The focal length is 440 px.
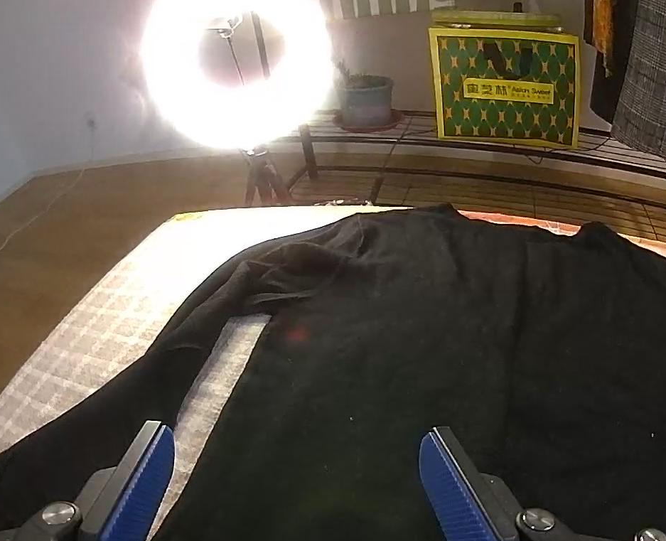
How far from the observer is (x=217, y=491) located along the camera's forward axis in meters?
0.291

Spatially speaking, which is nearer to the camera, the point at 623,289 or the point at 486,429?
the point at 486,429

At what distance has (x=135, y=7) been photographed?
1312mm

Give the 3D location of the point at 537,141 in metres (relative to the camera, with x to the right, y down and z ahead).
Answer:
(0.478, -0.307, 0.928)

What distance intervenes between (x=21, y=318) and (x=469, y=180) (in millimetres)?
1471

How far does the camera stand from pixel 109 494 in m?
0.078

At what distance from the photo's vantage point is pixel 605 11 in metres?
0.694

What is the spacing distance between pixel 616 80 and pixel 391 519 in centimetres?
98.2

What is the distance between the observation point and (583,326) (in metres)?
0.360

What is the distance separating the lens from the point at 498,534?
73 mm

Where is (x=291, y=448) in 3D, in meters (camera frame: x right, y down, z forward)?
(-0.030, 0.133, 0.315)

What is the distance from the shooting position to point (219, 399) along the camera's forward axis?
0.374 meters

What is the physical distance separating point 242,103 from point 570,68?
0.704 meters

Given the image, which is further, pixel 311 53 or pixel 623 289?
pixel 311 53

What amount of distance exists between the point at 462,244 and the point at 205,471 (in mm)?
359

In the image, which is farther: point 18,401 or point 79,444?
point 18,401

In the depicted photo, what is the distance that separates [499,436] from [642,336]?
7.28 inches

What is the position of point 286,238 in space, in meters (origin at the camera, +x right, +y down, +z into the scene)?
(-0.058, -0.040, 0.550)

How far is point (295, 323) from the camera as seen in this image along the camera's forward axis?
0.432 metres

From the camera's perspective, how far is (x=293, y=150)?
1.512 meters

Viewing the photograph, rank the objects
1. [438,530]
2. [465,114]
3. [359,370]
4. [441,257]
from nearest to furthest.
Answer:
1. [438,530]
2. [359,370]
3. [441,257]
4. [465,114]

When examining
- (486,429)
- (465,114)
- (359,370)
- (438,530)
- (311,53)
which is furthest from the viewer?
(465,114)

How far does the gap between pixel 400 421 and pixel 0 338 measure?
134.6cm
